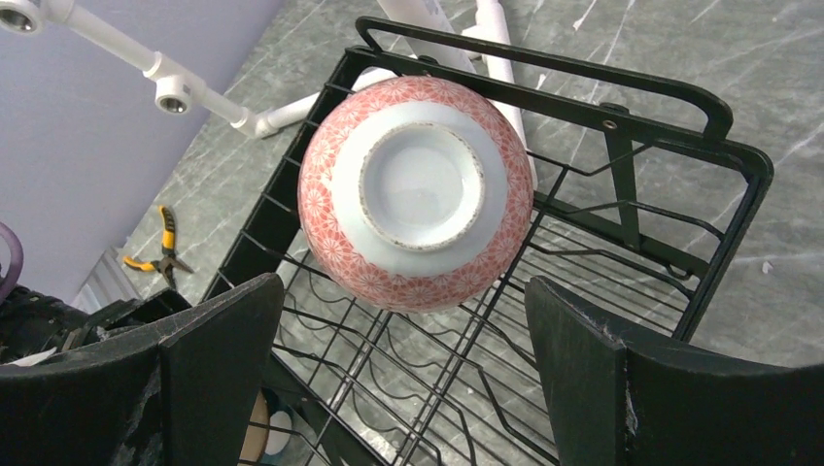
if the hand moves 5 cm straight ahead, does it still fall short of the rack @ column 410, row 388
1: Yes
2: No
1
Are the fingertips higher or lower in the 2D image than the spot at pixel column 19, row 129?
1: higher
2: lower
2
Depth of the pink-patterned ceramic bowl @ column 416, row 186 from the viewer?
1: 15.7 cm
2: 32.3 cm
1
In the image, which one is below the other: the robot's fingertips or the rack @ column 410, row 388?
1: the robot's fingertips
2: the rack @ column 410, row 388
2
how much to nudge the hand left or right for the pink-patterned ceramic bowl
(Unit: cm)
0.4 cm right
